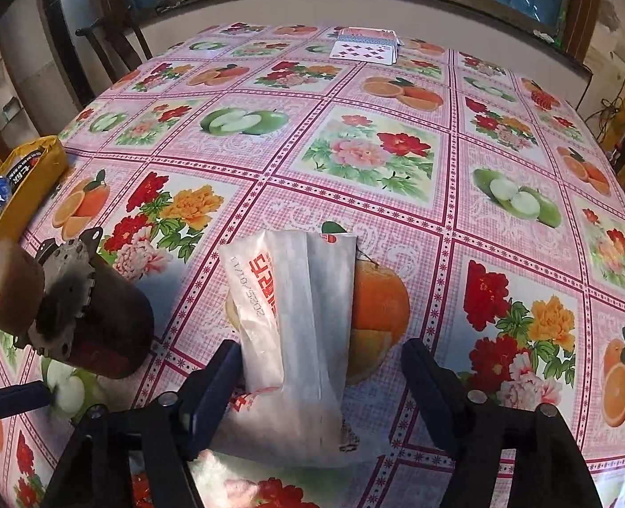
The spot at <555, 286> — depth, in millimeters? about 127 millimeters
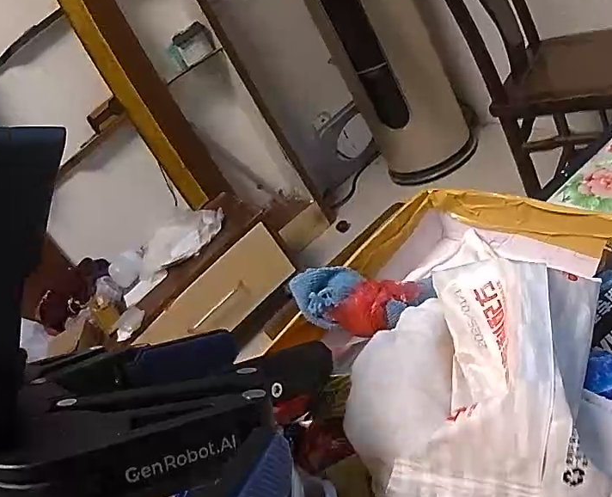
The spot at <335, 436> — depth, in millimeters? about 217 millimeters
